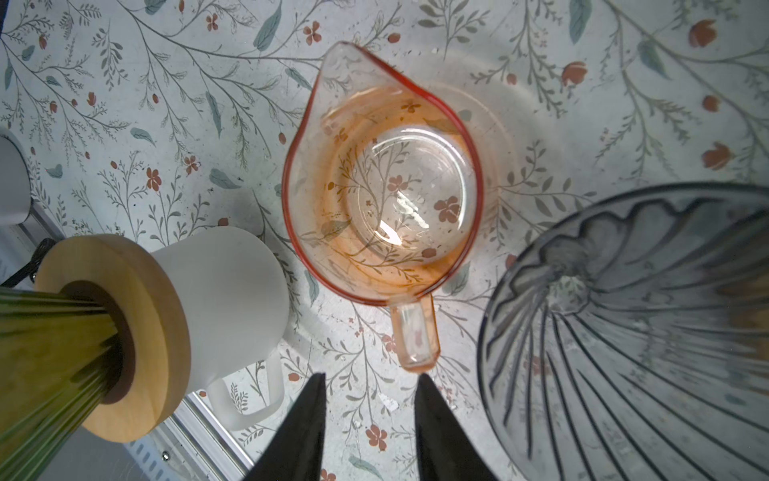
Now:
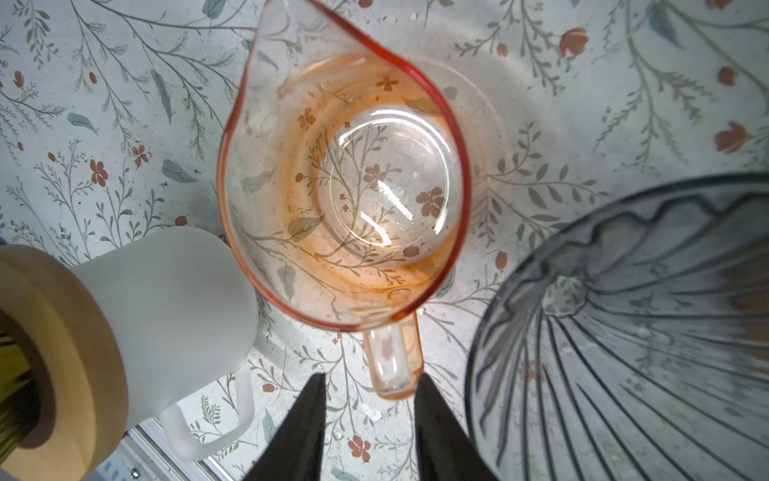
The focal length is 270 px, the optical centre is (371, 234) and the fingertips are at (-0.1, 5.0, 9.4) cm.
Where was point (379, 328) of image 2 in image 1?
[404, 305]
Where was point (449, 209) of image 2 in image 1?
[464, 216]
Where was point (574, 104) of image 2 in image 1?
[575, 126]
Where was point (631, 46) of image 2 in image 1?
[624, 77]
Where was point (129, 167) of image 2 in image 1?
[180, 174]
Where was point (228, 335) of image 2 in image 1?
[262, 325]
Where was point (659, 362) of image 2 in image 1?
[659, 354]
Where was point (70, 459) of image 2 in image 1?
[143, 413]
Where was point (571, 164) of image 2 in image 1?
[573, 177]
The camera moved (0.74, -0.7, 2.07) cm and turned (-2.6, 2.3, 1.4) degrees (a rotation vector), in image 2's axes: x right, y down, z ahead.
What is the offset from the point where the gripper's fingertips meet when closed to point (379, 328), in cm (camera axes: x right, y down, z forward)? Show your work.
Match in image 1: (404, 305)
Lens distortion: small
Corrected for the turn = (404, 305) rotated by (2.6, -2.3, -1.4) degrees = (394, 291)
Shift in y = 291 - 328 = -37 px
Pixels from centre = 291 - 234 = 57 px
Depth = (focal length × move down - pixels from centre × move ahead) / shift = (270 × (-0.7) - 57 × 2.07) / (-37) = (-189 - 117.99) / (-37) = -306.99 / (-37) = 8.3 cm
Right of the camera ≈ 0.2 cm
Down from the camera ≈ 2.7 cm
Offset = (right, down, depth) - fingertips = (0.2, 2.7, 8.3) - (-0.1, 5.0, 9.4) = (0.3, -2.3, -1.1) cm
If I closed now, would that point be between the fingertips? no
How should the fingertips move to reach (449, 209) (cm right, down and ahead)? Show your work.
Match in image 1: (464, 216)
Lens distortion: small
Corrected for the turn = (464, 216) rotated by (2.6, -2.3, -1.4) degrees = (452, 202)
Shift in y = 202 - 209 = -7 px, too small to triangulate
Estimated depth ≈ 15.1 cm
Right of the camera = (x - centre x) × depth / focal length = (449 - 371) × 15.1 / 270 = 4.4 cm
Down from the camera = (y - centre y) × depth / focal length = (209 - 234) × 15.1 / 270 = -1.4 cm
Offset = (right, down, depth) - fingertips = (4.4, -1.4, 15.1) - (-0.1, 5.0, 9.4) = (4.5, -6.4, 5.7) cm
If I closed now, would that point be between the fingertips? no
